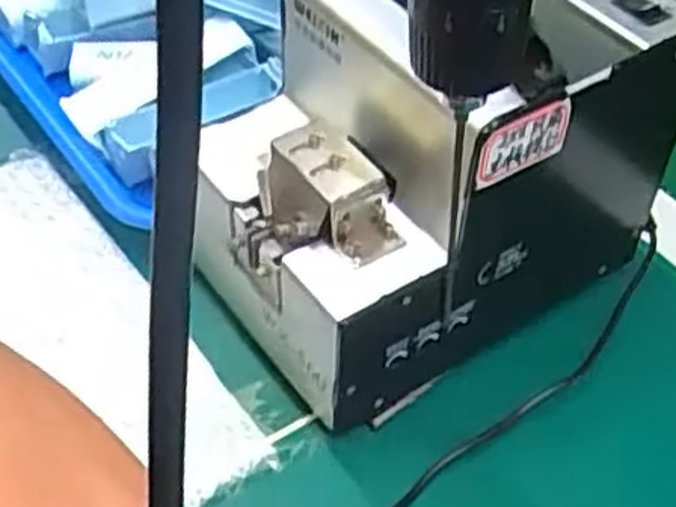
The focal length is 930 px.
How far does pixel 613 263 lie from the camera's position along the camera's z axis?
44.3 cm

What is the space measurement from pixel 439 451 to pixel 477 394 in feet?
0.109

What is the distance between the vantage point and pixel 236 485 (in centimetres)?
37.3

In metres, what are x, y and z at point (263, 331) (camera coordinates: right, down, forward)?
(-0.032, 0.033, 0.400)

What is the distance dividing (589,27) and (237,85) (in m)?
0.220

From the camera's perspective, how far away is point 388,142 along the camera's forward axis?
37.8cm

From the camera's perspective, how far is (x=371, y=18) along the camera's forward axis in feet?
1.147

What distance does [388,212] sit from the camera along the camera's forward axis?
365mm

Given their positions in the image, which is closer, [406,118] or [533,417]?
[406,118]

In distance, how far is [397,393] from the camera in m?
0.392

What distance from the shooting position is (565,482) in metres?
0.394

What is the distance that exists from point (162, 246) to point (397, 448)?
0.250m

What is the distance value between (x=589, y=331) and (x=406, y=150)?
123mm

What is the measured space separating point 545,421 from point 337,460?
3.58 inches

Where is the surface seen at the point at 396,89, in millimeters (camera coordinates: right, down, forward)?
(22, -60, 343)

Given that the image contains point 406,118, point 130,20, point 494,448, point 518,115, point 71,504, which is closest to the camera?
point 71,504

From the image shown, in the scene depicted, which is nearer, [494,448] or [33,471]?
[33,471]

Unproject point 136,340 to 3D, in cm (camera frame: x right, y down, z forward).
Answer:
(-9.1, 4.0, 43.1)

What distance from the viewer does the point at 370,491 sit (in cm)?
37.0

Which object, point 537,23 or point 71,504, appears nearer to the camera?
point 71,504

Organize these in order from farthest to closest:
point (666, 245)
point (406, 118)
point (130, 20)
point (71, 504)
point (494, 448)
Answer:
point (130, 20)
point (666, 245)
point (494, 448)
point (406, 118)
point (71, 504)

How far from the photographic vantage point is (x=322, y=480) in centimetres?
37.6

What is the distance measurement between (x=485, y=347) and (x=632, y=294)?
0.075 metres
